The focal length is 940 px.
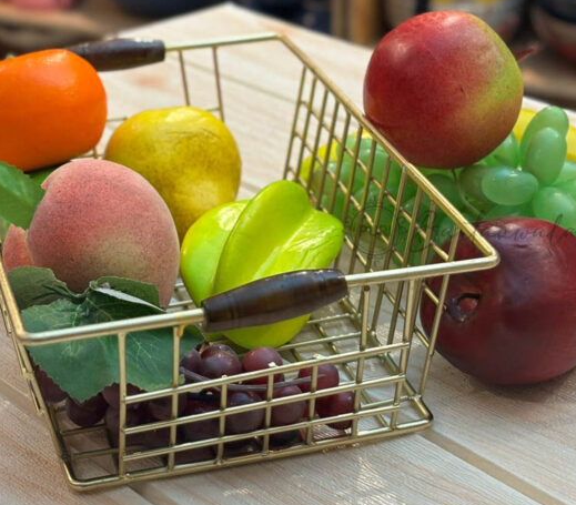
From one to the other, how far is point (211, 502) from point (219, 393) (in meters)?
0.05

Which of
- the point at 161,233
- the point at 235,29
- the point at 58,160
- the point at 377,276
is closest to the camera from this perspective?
the point at 377,276

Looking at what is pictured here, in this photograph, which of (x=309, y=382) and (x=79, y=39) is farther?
(x=79, y=39)

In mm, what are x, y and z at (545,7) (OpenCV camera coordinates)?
(427, -407, 1558)

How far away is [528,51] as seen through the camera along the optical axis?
61 cm

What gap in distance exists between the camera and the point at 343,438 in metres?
0.48

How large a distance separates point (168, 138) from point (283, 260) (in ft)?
0.45

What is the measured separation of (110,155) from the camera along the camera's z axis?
24.7 inches

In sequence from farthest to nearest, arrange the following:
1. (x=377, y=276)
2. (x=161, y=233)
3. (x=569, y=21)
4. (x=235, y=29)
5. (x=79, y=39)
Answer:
(x=79, y=39) → (x=569, y=21) → (x=235, y=29) → (x=161, y=233) → (x=377, y=276)

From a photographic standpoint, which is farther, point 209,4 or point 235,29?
point 209,4

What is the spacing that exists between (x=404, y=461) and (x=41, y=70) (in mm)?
314

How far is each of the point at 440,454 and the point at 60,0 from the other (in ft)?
5.53

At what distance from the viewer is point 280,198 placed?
0.54 meters

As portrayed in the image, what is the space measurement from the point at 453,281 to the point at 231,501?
0.54 ft

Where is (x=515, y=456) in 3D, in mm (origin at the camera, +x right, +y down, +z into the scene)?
(115, 103, 481)

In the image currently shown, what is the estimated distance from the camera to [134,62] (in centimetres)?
66

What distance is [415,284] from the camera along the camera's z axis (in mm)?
455

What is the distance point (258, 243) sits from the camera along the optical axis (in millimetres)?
529

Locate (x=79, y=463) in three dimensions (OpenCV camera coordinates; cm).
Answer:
(-10, 10, 46)

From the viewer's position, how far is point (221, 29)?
1039 mm

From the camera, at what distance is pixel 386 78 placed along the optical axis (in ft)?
1.88

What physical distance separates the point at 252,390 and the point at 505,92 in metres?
0.25
